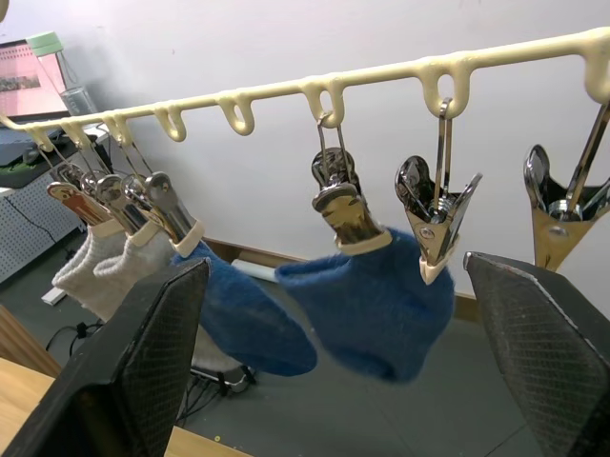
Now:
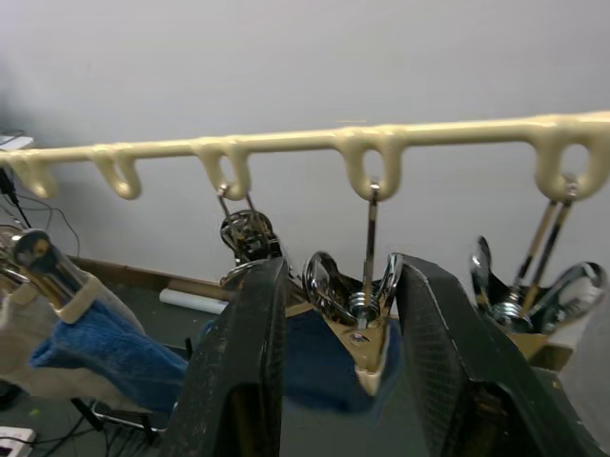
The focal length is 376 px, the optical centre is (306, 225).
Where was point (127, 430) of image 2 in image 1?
[203, 381]
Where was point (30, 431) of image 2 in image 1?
hidden
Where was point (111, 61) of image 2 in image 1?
[192, 44]
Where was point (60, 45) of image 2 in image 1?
[149, 32]
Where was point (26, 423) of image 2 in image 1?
hidden
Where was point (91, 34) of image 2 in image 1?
[174, 20]
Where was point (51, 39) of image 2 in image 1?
[142, 27]
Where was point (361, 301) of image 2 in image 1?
moved
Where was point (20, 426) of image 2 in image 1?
hidden
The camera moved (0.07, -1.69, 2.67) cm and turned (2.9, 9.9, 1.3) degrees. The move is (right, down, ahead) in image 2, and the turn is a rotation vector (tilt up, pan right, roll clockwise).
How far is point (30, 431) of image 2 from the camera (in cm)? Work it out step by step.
Match in image 1: hidden, so can't triangulate
Depth ≈ 90.5 cm
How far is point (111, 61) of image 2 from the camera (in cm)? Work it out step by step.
Match in image 1: (192, 44)
Lens distortion: small
With the camera's turn undone = (192, 44) rotated by (-2.9, -9.9, -1.3) degrees = (116, 58)
Parallax in x = 116 − 111 = 5 px, too small to triangulate
Depth ≈ 80.7 cm
